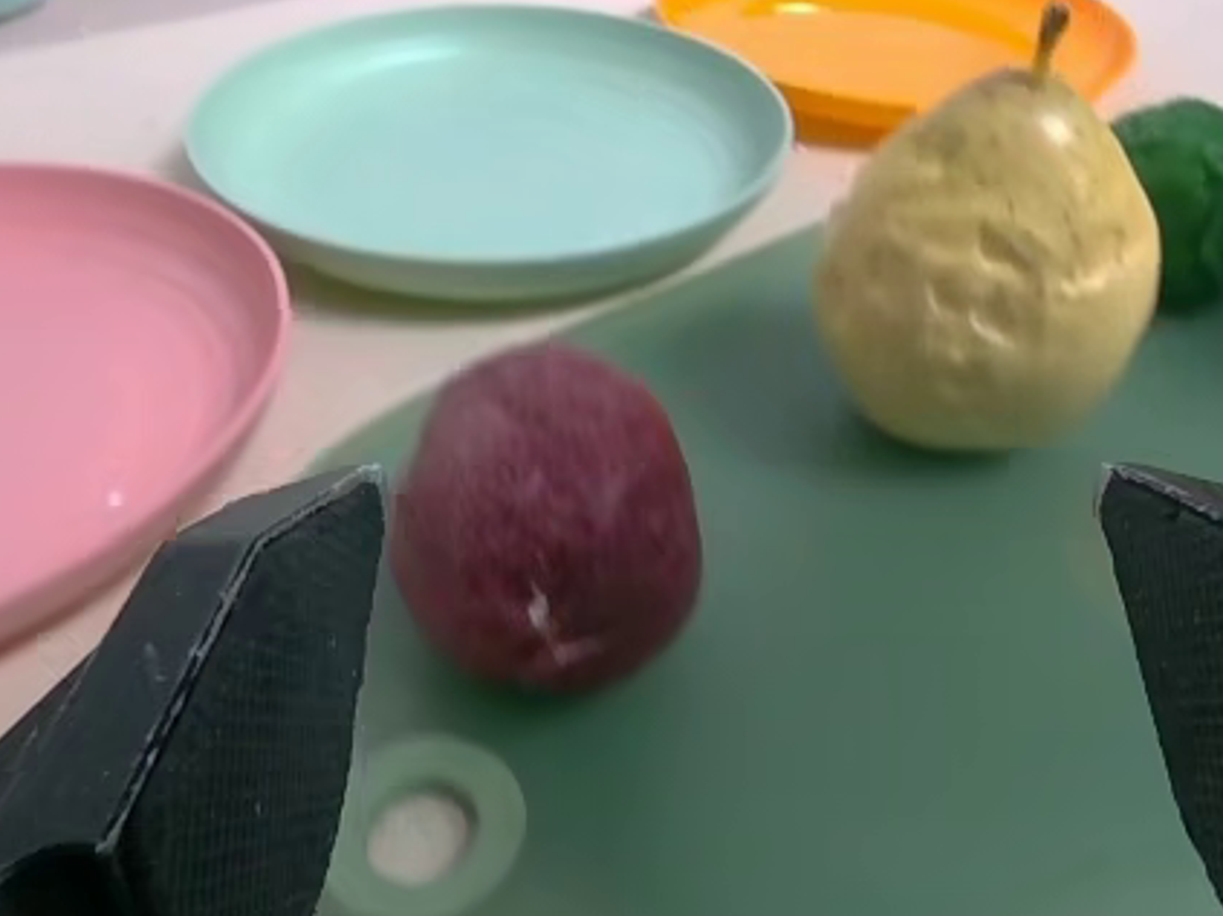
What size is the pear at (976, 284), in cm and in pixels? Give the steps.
True span ≈ 7.3 cm
Opposite edges: (851, 389), (1125, 162)
Span in the image = √((1125 - 851)² + (389 - 162)²) = 356 px
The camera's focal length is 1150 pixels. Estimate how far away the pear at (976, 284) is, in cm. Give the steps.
Distance = focal length · true span / span in the image = 1150 · 7.3 / 356 = 23.6 cm
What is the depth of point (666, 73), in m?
0.43
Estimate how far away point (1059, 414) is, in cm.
24.6
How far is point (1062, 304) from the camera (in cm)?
22.9
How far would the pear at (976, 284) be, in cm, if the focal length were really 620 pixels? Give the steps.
Distance = focal length · true span / span in the image = 620 · 7.3 / 356 = 12.7 cm
